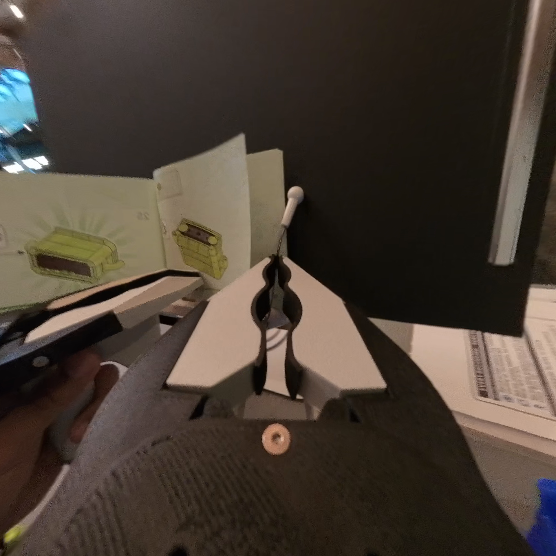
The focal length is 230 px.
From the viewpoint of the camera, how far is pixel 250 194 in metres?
0.155

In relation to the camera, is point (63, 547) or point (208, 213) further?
point (208, 213)

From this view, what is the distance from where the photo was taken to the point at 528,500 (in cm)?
16.3

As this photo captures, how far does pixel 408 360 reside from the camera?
72 millimetres

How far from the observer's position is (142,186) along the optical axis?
0.206m

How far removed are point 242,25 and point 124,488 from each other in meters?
0.213

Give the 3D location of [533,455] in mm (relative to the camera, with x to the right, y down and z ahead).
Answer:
(197, 137, 180)

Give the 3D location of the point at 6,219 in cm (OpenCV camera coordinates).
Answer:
(-18.8, -4.1, 16.2)

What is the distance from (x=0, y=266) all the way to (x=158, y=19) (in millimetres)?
207

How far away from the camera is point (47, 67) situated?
25.2 cm

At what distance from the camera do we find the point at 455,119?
10.5 cm

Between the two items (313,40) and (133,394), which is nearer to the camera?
(133,394)

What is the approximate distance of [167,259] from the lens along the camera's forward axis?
0.703 feet

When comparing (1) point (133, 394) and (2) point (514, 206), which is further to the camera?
(2) point (514, 206)

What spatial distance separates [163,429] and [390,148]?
0.147 metres

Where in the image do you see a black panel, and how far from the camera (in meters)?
(421, 180), 0.117 meters

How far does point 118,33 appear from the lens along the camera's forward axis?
18.7 centimetres

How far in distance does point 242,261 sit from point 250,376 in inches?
4.09
